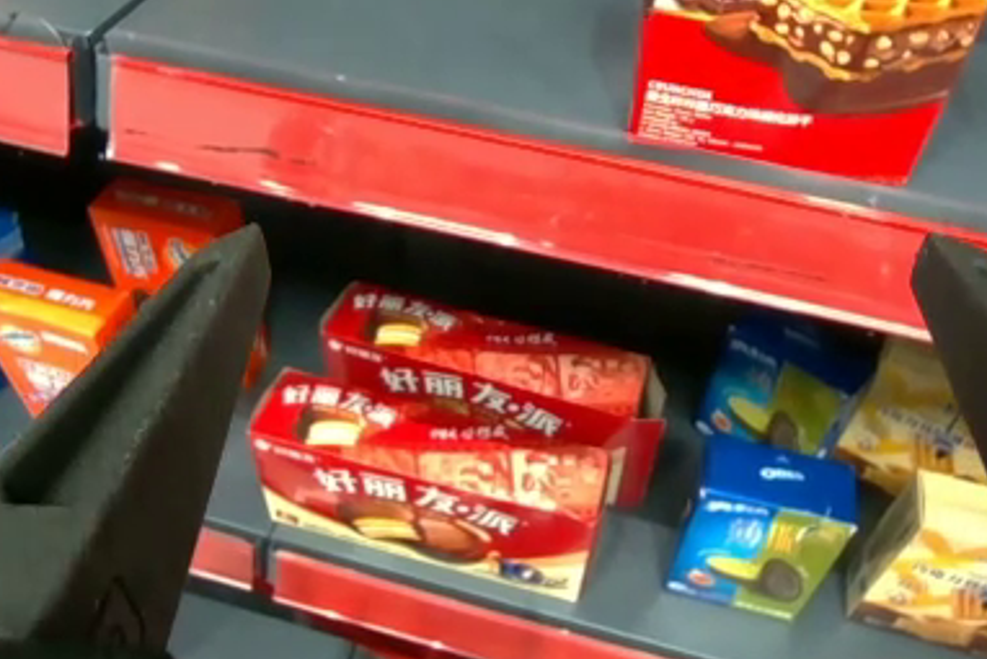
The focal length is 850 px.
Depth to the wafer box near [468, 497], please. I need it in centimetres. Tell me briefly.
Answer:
In camera coordinates, the wafer box near [468, 497] has a depth of 54.4 cm.
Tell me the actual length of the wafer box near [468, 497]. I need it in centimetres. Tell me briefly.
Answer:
End to end, the wafer box near [468, 497] spans about 22.9 cm.
